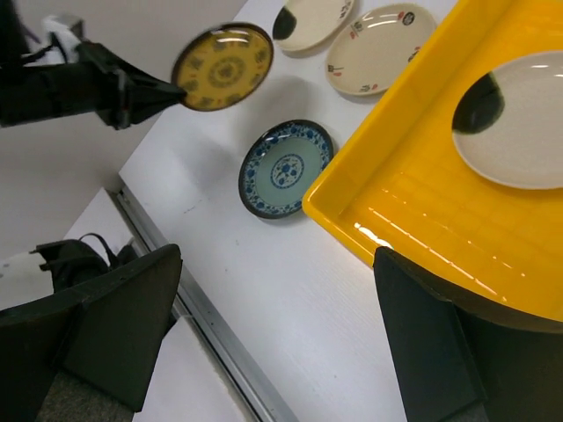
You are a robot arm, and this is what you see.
Distance, please: fingertips to the blotched plate at [519, 123]. (in meters) Answer: 0.325 m
